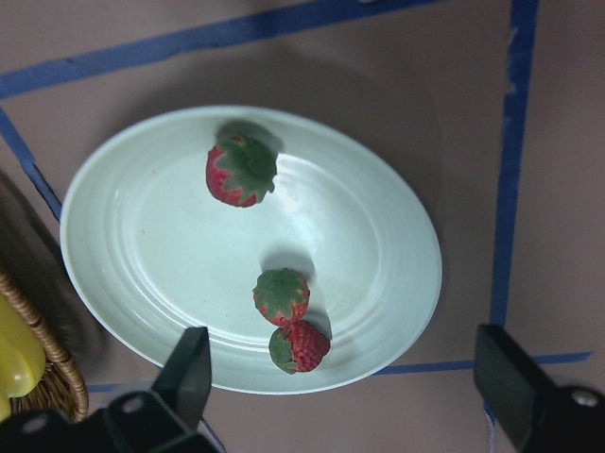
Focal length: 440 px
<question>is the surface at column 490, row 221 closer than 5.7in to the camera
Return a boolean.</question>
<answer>false</answer>
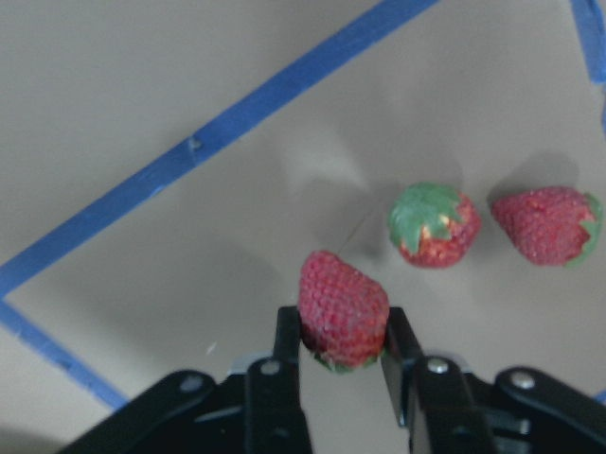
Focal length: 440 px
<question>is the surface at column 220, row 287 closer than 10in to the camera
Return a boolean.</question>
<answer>true</answer>
